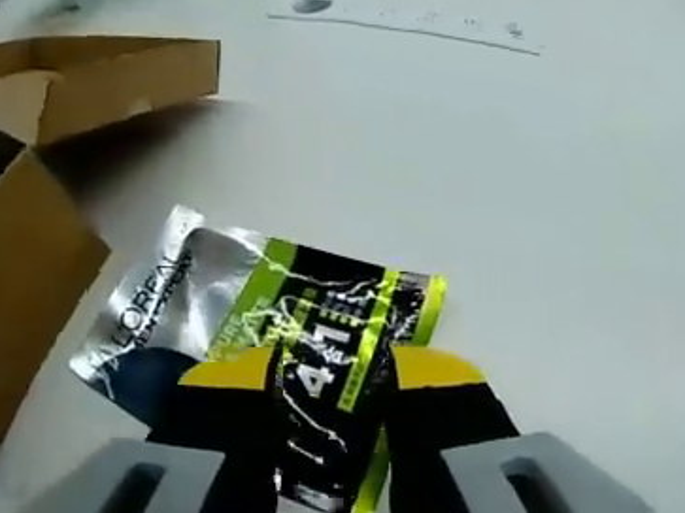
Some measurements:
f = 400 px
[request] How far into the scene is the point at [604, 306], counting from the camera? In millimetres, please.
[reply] Around 177 mm
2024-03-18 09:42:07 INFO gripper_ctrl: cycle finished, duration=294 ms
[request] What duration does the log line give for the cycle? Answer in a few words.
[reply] 294 ms
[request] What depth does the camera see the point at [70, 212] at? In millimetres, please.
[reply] Around 175 mm
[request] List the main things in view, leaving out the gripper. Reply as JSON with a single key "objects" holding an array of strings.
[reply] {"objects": ["shiny packet", "cardboard box", "white surface"]}
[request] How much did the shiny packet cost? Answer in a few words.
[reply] Can't tell from the photo.
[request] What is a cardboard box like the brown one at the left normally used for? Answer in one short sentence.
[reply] It is normally used to hold, store or carry things.
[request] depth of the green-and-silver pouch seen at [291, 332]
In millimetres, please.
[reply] Around 186 mm
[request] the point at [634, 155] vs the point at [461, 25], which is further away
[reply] The point at [461, 25]
